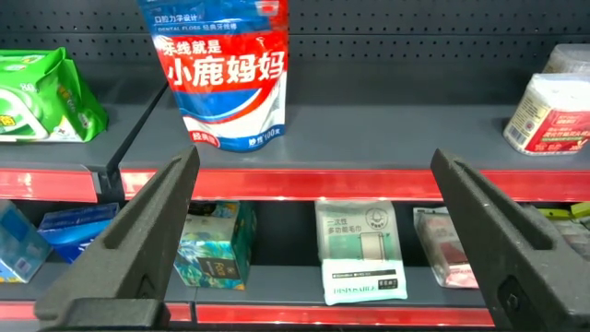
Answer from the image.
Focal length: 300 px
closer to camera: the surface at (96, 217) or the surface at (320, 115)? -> The surface at (320, 115).
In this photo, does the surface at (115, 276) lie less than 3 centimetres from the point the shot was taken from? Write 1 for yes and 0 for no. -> 0
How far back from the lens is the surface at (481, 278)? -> 9.6 centimetres.
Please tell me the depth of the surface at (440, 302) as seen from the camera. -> 61.7 centimetres.
